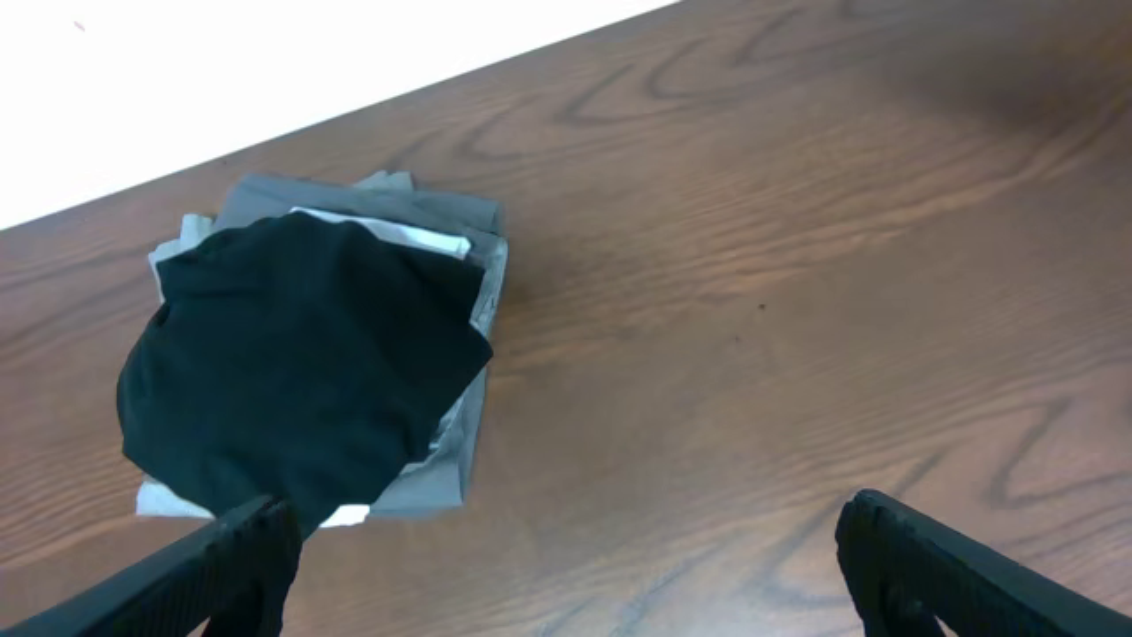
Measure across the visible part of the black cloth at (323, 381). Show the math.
Actual size: about 17.7 cm
Edge pixels: (150, 322), (437, 421)
Size in the image = sqrt((437 - 150)^2 + (421 - 322)^2) = 304 px
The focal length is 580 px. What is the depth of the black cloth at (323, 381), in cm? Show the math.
Distance = focal length * actual size / size in the image = 580 * 17.7 / 304 = 33.8 cm
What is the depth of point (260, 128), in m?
0.601
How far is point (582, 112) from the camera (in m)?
0.596
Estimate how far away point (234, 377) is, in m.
0.323
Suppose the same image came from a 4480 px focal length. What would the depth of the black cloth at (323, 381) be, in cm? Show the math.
Distance = focal length * actual size / size in the image = 4480 * 17.7 / 304 = 260.8 cm
